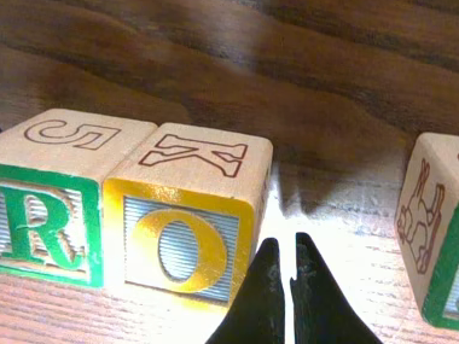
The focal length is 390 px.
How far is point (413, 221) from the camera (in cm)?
8.7
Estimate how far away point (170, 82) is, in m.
0.10
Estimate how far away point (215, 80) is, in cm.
9.6
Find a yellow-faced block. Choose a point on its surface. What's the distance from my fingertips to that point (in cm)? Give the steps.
Where the fingertips would meet: pixel (273, 268), depth ~ 9.5 cm
Yellow-faced block: pixel (185, 188), depth ~ 7.4 cm
Forward = object depth - fingertip depth = 7.4 - 9.5 = -2.1 cm
Right of the fingertips ~ -1.6 cm
Down from the fingertips ~ -2.3 cm
Straight-line distance = sqrt(forward**2 + right**2 + down**2) = sqrt((-2.1)**2 + (-1.6)**2 + (-2.3)**2) = 3.5 cm
